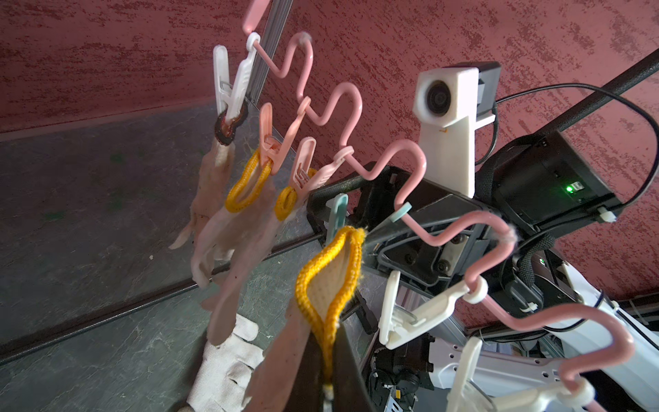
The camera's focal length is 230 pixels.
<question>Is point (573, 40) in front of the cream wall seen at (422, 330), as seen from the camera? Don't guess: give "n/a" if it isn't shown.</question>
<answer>n/a</answer>
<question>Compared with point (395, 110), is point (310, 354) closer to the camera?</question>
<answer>yes</answer>
